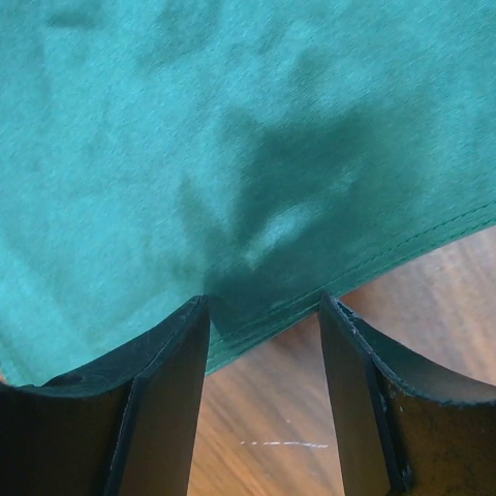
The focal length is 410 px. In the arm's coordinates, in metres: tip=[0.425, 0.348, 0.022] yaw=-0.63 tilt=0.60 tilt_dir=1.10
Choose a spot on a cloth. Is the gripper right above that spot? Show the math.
Cloth: pixel (136, 155)
Going straight down, the gripper lands at: (264, 299)
Error right in the image ≈ -0.045 m
Error up in the image ≈ 0.052 m
Image right, in the arm's axes = (cos(yaw), sin(yaw)) = (cos(-0.63), sin(-0.63)) = (0.808, -0.589)
Image up, in the arm's axes = (-sin(yaw), cos(yaw)) = (0.589, 0.808)
Move = error right · image right + error up · image up = -0.045 · (0.808, -0.589) + 0.052 · (0.589, 0.808) = (-0.006, 0.069) m
Goal = tip + move = (0.425, 0.348) + (-0.006, 0.069) = (0.419, 0.417) m
Length of the move = √((-0.006)² + 0.069²) = 0.069 m
Lined up (within 0.02 m)? 0.069 ≥ 0.02, so no
